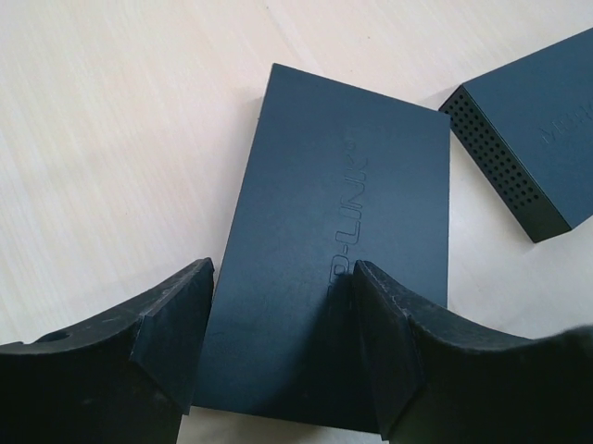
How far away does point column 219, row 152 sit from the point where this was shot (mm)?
The depth is 186 millimeters.
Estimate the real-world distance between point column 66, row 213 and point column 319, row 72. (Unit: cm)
roughly 15.5 centimeters
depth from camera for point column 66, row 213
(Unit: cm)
16.1 centimeters, roughly.
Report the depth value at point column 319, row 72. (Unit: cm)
Estimated at 21.7 centimeters.
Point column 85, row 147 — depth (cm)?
Maybe 17.2 centimeters.
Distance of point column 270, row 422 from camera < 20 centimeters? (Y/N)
Y.
